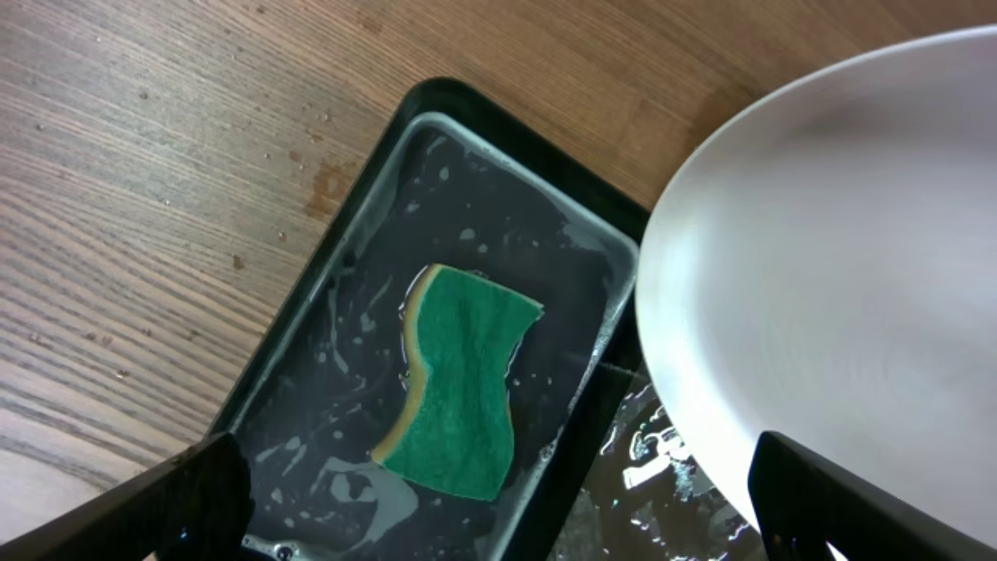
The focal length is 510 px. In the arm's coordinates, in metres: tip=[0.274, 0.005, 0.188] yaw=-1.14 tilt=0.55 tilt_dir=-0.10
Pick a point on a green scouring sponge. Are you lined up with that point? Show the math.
Green scouring sponge: at (444, 449)
Going straight down, the gripper lands at: (394, 345)
Offset right in the picture ~ 0.026 m
Offset up in the picture ~ -0.057 m
Picture right, in the arm's axes = (cos(yaw), sin(yaw)) = (cos(-1.14), sin(-1.14)) = (0.418, -0.909)
Picture up, in the arm's axes = (-sin(yaw), cos(yaw)) = (0.909, 0.418)
Move = offset right * picture right + offset up * picture up = 0.026 * (0.418, -0.909) + (-0.057) * (0.909, 0.418) = (-0.041, -0.047) m
New position = tip + move = (0.274, 0.005) + (-0.041, -0.047) = (0.233, -0.042) m
Length of the move = sqrt((-0.041)**2 + (-0.047)**2) = 0.062 m
Lined up (within 0.02 m)? 0.062 >= 0.02, so no
